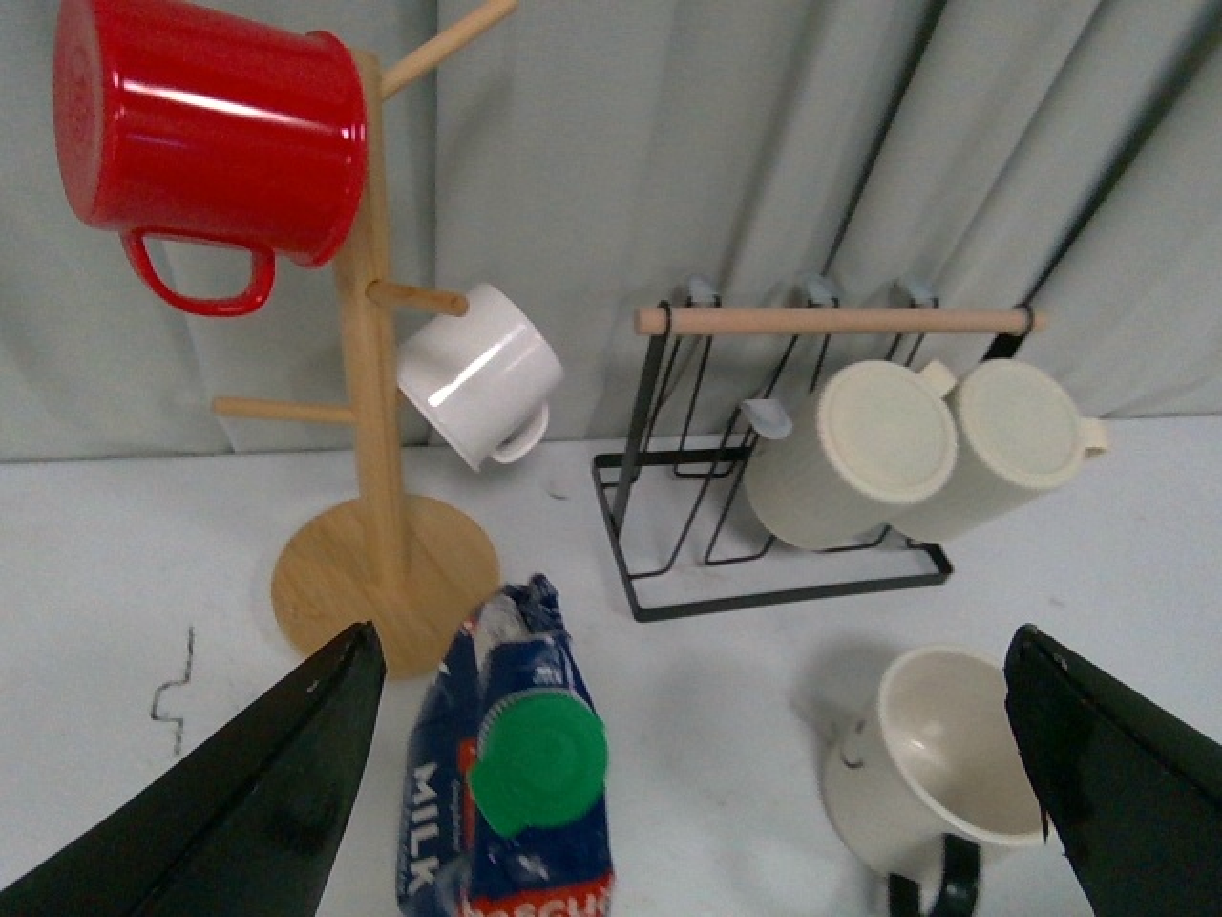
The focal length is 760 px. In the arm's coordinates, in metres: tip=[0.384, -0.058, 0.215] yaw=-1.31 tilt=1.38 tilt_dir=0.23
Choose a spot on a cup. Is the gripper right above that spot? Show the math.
Cup: pixel (482, 371)
Going straight down, the gripper lands: below the image
Offset right in the image ≈ -0.049 m
Offset up in the image ≈ 0.232 m
Image right, in the arm's axes = (cos(yaw), sin(yaw)) = (cos(-1.31), sin(-1.31)) = (0.258, -0.966)
Image up, in the arm's axes = (-sin(yaw), cos(yaw)) = (0.966, 0.258)
Move = offset right × image right + offset up × image up = -0.049 × (0.258, -0.966) + 0.232 × (0.966, 0.258) = (0.211, 0.107) m
Target = tip + move = (0.384, -0.058) + (0.211, 0.107) = (0.595, 0.049) m
Length of the move = √(0.211² + 0.107²) = 0.237 m
Lined up (within 0.02 m)? 0.237 ≥ 0.02, so no
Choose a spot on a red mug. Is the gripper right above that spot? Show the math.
Red mug: pixel (210, 125)
Going straight down, the gripper lands: below the image
Offset right in the image ≈ -0.122 m
Offset up in the image ≈ 0.157 m
Image right, in the arm's axes = (cos(yaw), sin(yaw)) = (cos(-1.31), sin(-1.31)) = (0.258, -0.966)
Image up, in the arm's axes = (-sin(yaw), cos(yaw)) = (0.966, 0.258)
Move = offset right × image right + offset up × image up = -0.122 × (0.258, -0.966) + 0.157 × (0.966, 0.258) = (0.120, 0.158) m
Target = tip + move = (0.384, -0.058) + (0.120, 0.158) = (0.504, 0.100) m
Length of the move = √(0.120² + 0.158²) = 0.198 m
Lined up (within 0.02 m)? 0.198 ≥ 0.02, so no
